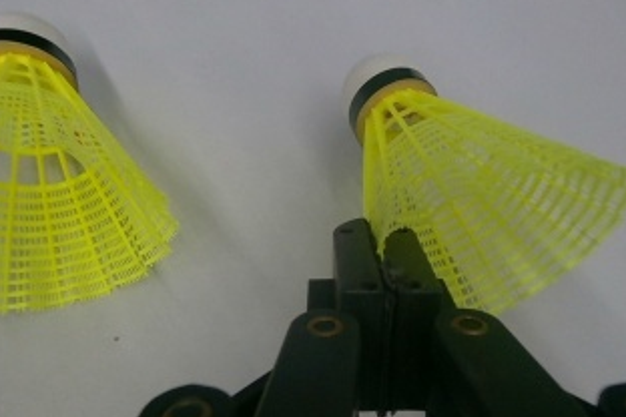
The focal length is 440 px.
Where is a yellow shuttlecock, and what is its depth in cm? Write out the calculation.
Pixel: (41, 223)
Opposite edges: (42, 21), (42, 307)
Size in pixels = 307 - 21 = 286 px
Actual size ≈ 8.0 cm
Distance = focal length · actual size / size in pixels = 440 · 8.0 / 286 = 12.3 cm
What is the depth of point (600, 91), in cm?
17.5
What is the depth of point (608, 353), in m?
0.144
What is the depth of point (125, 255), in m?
0.127
